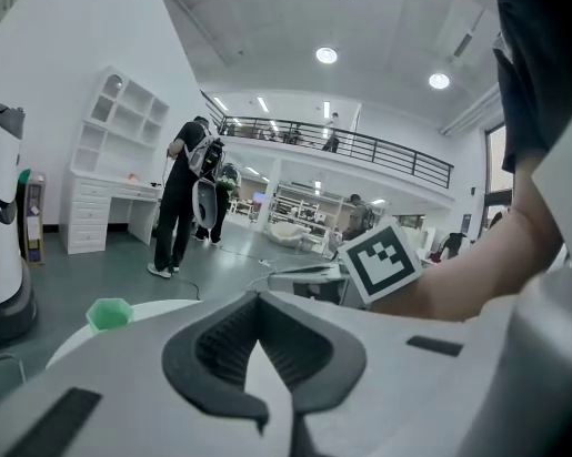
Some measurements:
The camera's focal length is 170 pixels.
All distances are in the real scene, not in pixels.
the spot at <283, 266> / the spot at <329, 285> distance: 2.71 m
the spot at <283, 266> distance from lens: 2.84 m
depth at the spot at <150, 159>: 1.68 m
larger camera distance the spot at <204, 133> or the spot at <329, 285>: the spot at <204, 133>
